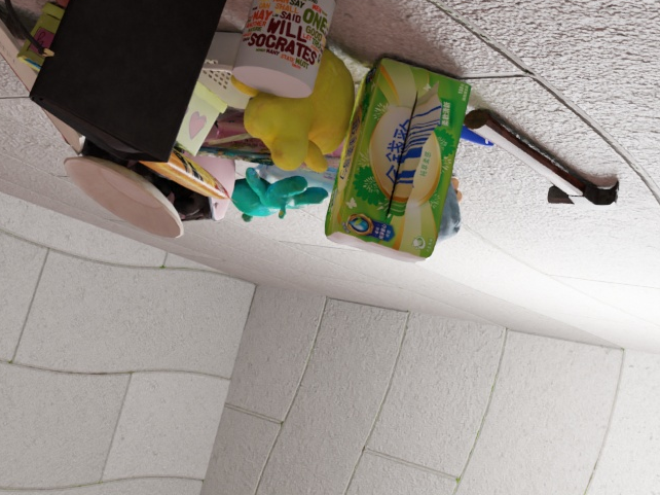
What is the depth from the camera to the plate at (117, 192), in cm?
128.8
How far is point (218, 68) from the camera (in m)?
1.026
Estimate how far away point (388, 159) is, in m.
0.888
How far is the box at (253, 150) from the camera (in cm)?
120.6
